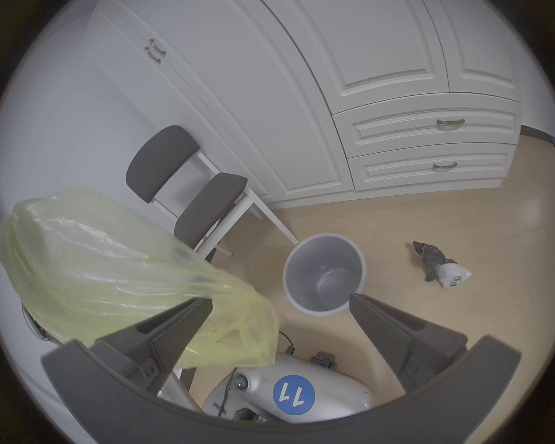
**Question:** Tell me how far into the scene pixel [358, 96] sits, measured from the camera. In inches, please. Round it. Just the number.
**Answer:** 13

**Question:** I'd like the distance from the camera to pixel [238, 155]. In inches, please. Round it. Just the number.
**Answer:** 26

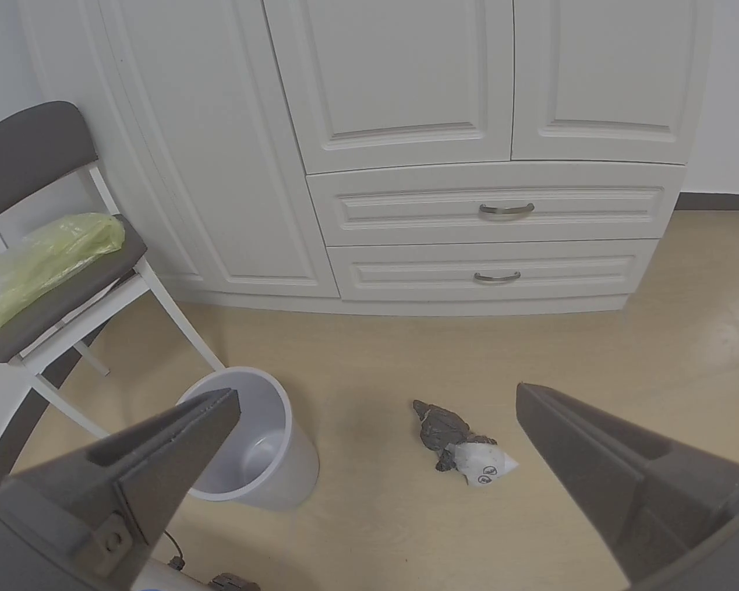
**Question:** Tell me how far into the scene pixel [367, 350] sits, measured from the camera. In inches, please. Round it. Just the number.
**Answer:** 31

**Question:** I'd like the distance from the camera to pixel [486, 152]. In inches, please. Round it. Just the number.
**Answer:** 19

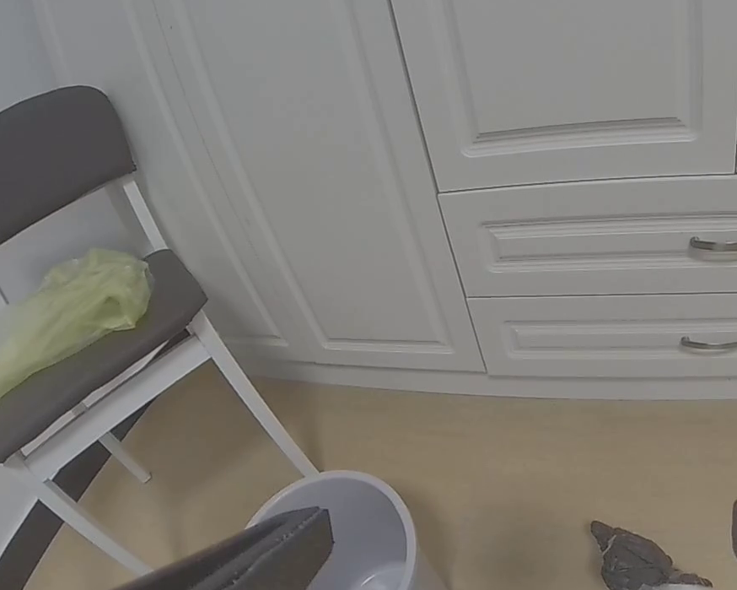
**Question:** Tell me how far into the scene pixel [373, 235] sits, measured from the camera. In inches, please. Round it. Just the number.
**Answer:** 28

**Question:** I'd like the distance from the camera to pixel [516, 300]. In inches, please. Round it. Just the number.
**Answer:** 26

